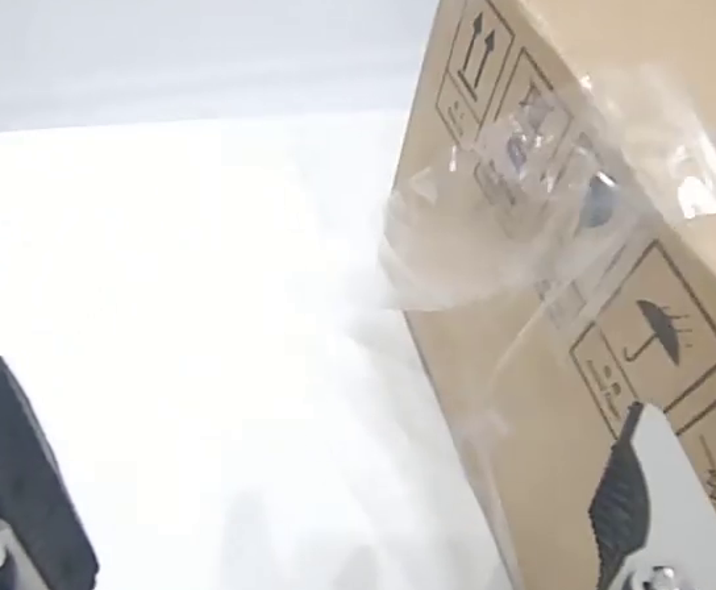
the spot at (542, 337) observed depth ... 0.202 m
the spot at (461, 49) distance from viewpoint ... 0.228 m
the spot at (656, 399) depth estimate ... 0.156 m
